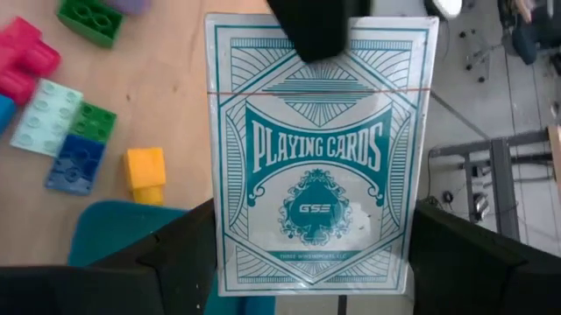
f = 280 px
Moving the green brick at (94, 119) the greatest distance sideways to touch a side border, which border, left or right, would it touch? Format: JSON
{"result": "right"}
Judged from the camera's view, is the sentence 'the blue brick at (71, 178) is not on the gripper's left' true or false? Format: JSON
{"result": "false"}
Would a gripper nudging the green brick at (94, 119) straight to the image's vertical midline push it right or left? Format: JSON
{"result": "right"}
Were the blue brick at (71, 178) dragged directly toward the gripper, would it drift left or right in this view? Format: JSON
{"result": "right"}
